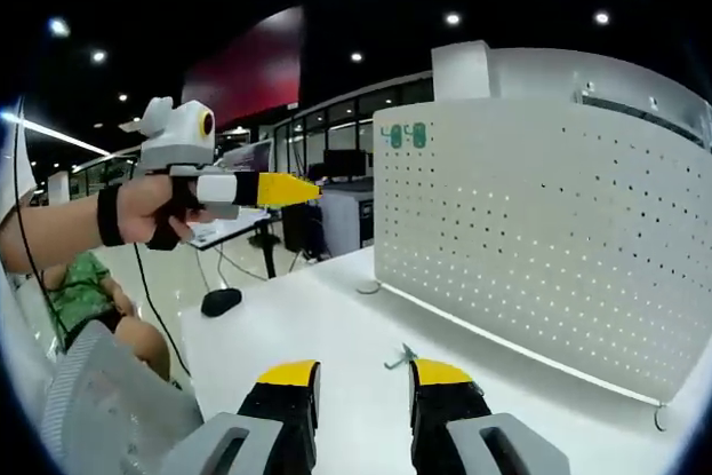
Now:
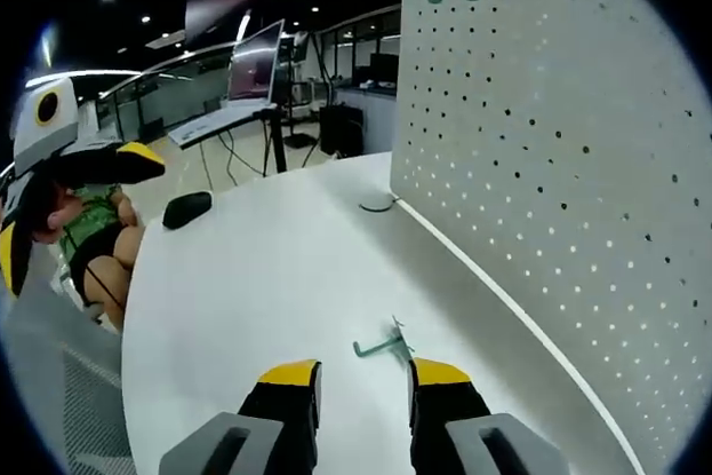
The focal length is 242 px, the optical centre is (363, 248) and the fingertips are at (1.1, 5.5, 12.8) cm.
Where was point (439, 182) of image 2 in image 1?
[411, 267]
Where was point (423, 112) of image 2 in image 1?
[393, 224]
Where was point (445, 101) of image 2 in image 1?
[408, 216]
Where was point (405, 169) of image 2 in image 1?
[384, 262]
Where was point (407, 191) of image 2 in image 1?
[389, 277]
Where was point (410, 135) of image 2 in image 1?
[386, 239]
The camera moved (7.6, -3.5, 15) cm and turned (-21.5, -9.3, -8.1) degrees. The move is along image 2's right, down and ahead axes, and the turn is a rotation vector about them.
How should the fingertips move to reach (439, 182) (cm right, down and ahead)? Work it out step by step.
Match in image 1: (411, 267)
Lens distortion: too large to triangulate
Estimated depth ≈ 27.2 cm
Right of the camera ≈ 9.0 cm
Down from the camera ≈ -7.9 cm
From the fingertips = (right, down, depth) - fingertips = (9.0, -7.9, 27.2) - (1.1, 5.5, 12.8) = (7.9, -13.4, 14.4) cm
Would closing now pinch that exact spot? no
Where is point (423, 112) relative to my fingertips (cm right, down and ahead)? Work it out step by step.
Match in image 1: (393, 224)
Lens distortion: too large to triangulate
Estimated depth ≈ 24.9 cm
Right of the camera ≈ 7.1 cm
Down from the camera ≈ -16.1 cm
From the fingertips = (right, down, depth) - fingertips = (7.1, -16.1, 24.9) - (1.1, 5.5, 12.8) = (6.0, -21.6, 12.1) cm
Would closing now pinch that exact spot? no
